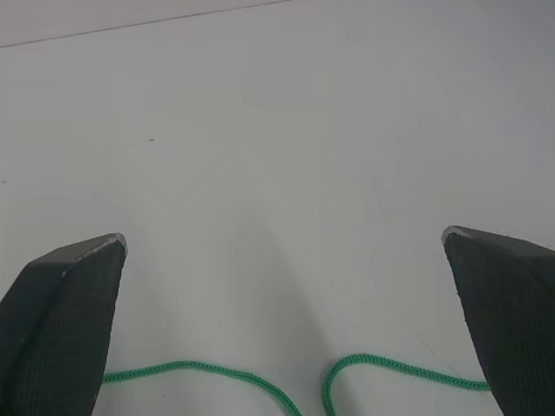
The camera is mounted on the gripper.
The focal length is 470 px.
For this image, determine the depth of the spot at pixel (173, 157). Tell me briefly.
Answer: 220 mm or so.
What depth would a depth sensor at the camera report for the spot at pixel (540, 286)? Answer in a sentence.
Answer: Its depth is about 73 mm.
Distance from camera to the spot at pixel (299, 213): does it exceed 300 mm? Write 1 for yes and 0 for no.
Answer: 0
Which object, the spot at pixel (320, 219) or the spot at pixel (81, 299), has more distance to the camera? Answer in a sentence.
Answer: That's the spot at pixel (320, 219).
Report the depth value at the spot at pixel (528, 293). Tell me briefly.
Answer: 76 mm, roughly.
